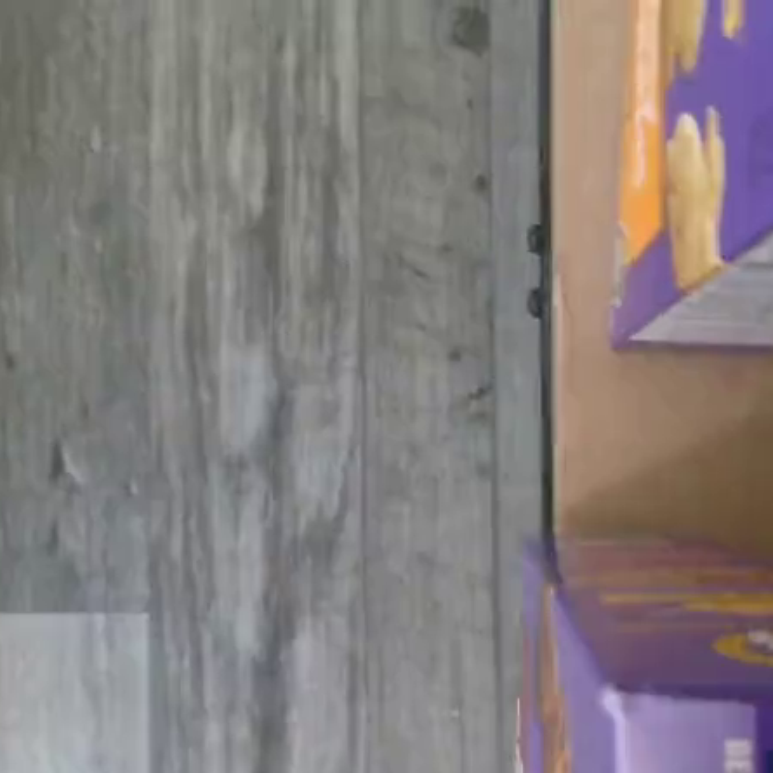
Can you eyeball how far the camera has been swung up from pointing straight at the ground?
5°
